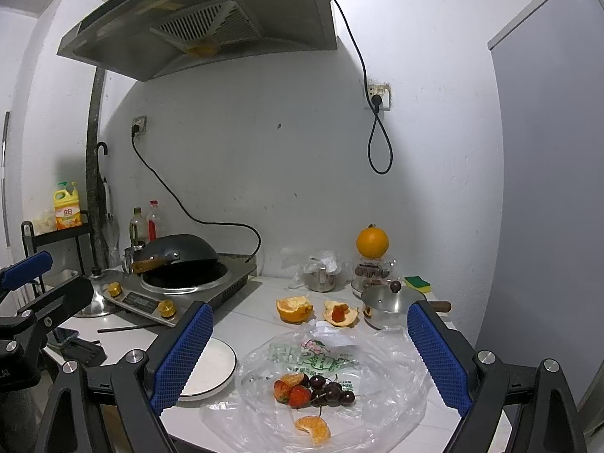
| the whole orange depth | 71.0 centimeters |
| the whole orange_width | 9.2 centimeters |
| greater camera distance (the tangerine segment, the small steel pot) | the small steel pot |
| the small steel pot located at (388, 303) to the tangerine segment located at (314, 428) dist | 36.1 centimeters |
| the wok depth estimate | 68.1 centimeters |
